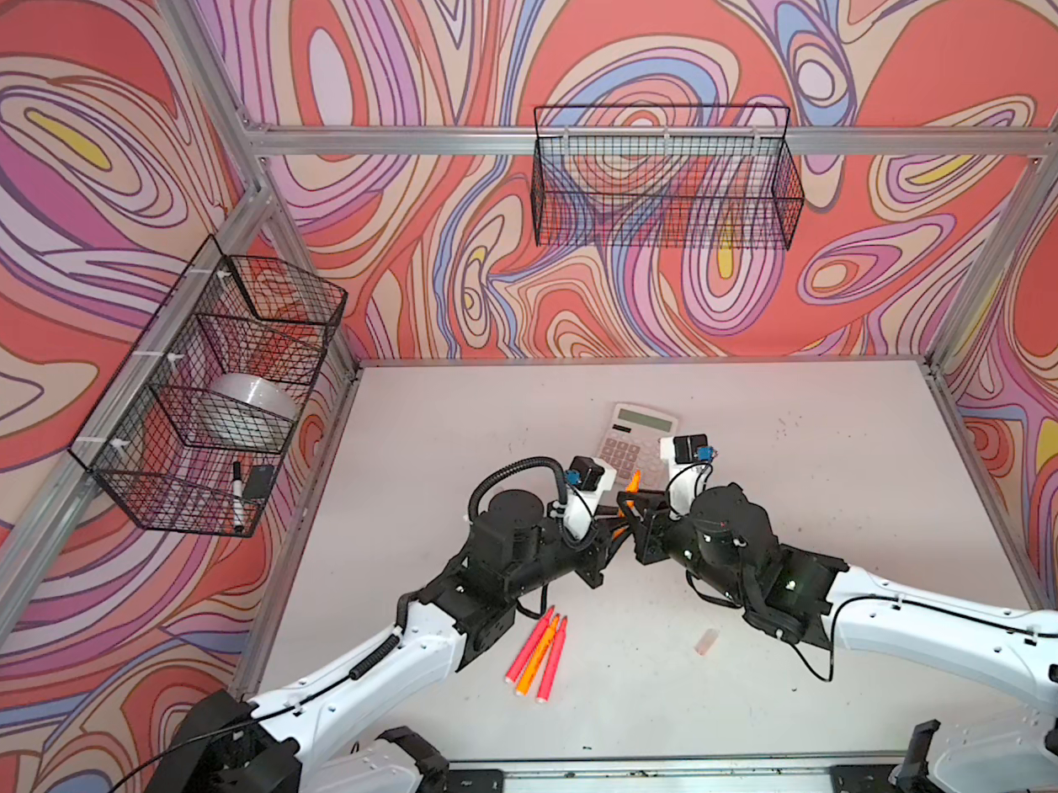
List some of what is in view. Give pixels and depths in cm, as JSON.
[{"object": "orange pen in bundle", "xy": [546, 636], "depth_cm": 86.9}, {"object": "silver tape roll", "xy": [241, 412], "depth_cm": 70.9}]
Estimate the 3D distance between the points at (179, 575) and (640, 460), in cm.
67.1
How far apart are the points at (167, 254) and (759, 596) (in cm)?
81.2
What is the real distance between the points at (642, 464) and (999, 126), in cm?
76.4
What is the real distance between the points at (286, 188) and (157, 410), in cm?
45.9
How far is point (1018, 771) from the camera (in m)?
0.54
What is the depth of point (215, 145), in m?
0.87
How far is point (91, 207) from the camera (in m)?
0.66
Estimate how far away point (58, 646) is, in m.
0.61
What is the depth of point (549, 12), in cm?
82.5
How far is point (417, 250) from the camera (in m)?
1.09
